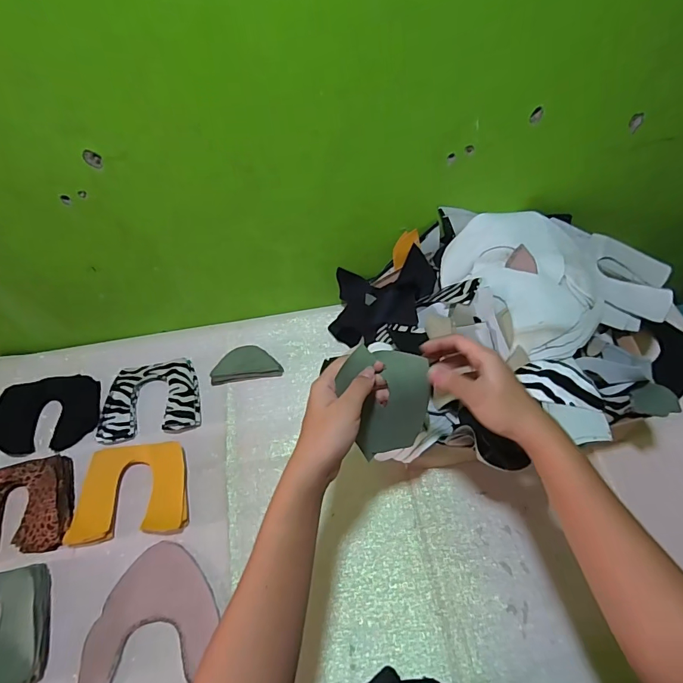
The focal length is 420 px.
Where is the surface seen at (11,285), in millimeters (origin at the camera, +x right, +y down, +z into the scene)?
(-520, -88, 666)

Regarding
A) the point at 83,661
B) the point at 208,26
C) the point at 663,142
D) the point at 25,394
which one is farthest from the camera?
the point at 25,394

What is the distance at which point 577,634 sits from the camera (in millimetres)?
497

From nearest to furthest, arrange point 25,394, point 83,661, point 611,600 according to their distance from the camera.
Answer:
1. point 611,600
2. point 83,661
3. point 25,394

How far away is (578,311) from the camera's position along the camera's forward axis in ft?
1.81

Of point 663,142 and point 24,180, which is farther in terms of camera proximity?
point 663,142

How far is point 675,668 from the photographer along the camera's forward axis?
0.28 metres

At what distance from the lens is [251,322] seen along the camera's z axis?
793 mm

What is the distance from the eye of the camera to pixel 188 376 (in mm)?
701

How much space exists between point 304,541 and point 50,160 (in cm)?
52.8

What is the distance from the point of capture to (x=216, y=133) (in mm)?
519

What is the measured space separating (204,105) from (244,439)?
1.500 ft

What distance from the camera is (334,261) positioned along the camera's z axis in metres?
0.71

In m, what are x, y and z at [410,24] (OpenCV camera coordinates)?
(0.074, -0.339, 0.453)

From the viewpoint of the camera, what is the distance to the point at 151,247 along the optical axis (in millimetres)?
648

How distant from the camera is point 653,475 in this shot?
58.9cm

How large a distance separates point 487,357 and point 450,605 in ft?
1.09

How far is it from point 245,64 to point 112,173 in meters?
0.22

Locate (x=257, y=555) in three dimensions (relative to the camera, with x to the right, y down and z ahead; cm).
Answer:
(-6.5, 16.7, 33.0)

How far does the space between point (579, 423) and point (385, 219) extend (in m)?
0.38

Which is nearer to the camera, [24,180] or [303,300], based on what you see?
[24,180]

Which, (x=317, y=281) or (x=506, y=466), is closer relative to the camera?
(x=506, y=466)

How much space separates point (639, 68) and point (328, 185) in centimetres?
41.4
